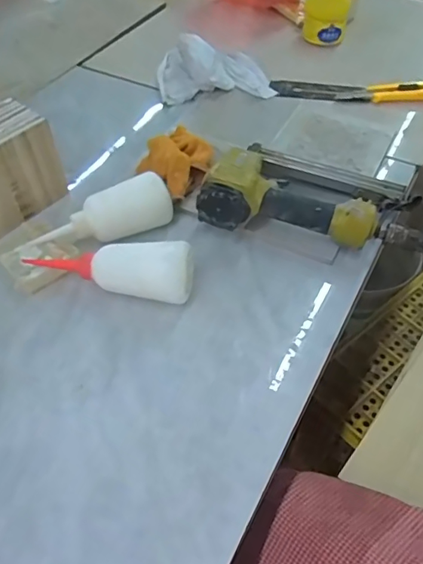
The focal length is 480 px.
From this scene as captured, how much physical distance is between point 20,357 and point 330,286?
0.331m

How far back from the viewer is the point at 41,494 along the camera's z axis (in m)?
0.385

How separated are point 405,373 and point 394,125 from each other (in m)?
0.447

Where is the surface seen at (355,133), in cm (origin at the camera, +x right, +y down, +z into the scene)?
(20.6, -21.3, 70.1)

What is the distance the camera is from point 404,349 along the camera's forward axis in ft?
3.109

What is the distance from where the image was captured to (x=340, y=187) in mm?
607

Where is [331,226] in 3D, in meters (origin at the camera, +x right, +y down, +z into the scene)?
(0.133, -0.061, 0.536)

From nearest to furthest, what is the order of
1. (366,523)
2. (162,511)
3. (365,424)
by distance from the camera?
1. (162,511)
2. (366,523)
3. (365,424)

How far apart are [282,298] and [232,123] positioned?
332 mm

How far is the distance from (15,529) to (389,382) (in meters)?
0.720

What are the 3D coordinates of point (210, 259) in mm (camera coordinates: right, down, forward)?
(-1, -26, 560)

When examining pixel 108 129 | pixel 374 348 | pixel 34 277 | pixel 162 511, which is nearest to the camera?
pixel 162 511

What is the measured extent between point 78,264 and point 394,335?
2.278 ft

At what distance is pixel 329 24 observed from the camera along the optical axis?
34.16 inches

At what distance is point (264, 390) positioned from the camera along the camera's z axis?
450 mm

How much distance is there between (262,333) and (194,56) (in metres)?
0.491

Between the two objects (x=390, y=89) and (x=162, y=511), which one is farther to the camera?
(x=390, y=89)

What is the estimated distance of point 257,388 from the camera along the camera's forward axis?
451 mm

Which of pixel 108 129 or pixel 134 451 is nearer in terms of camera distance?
pixel 134 451

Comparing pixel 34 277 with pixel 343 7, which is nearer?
pixel 34 277

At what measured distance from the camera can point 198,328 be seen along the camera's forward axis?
1.600 ft

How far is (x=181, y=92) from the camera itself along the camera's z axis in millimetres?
793

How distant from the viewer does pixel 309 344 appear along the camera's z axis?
0.486 m
